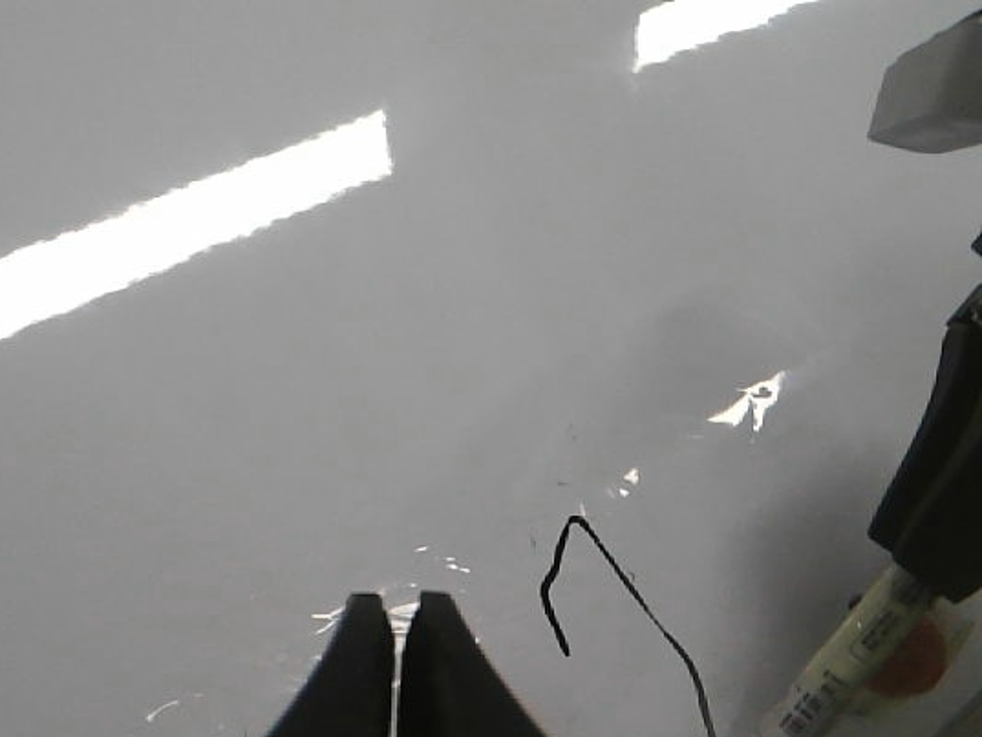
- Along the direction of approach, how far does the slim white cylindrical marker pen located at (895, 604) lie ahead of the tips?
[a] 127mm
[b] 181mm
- [a] 127mm
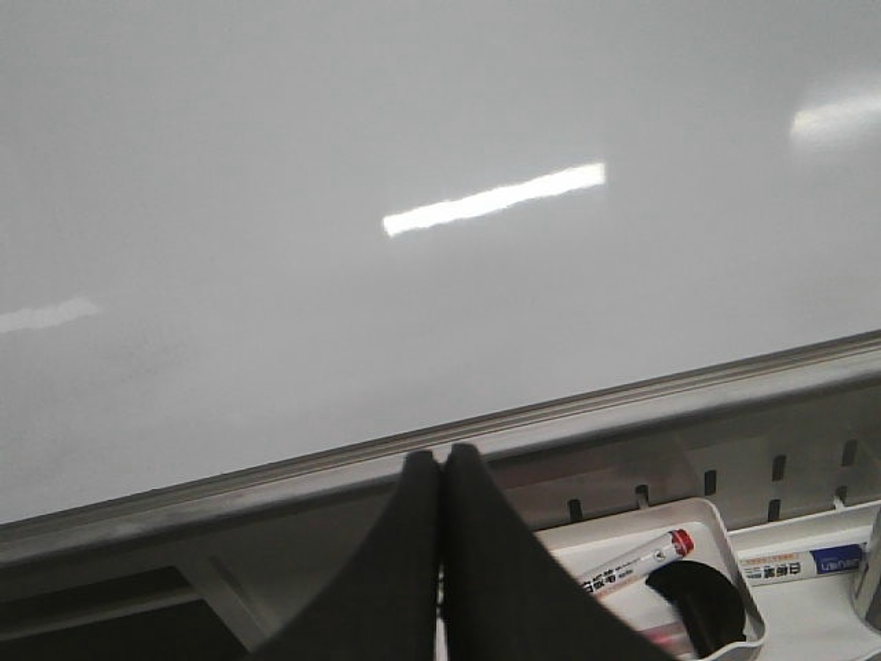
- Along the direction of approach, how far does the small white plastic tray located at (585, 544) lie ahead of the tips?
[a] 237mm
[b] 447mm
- [a] 237mm
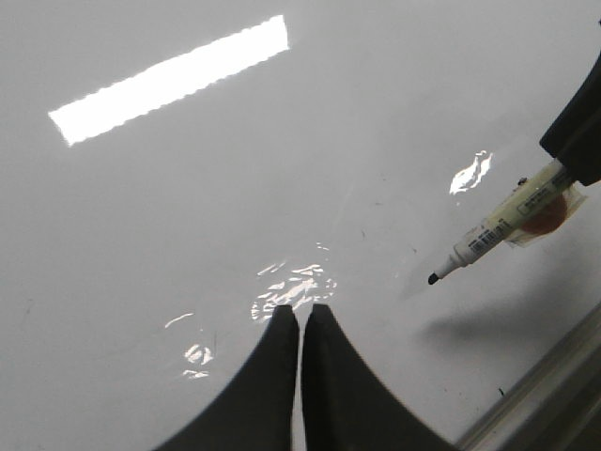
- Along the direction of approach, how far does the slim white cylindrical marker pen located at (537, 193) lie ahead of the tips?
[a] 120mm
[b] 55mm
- [a] 120mm
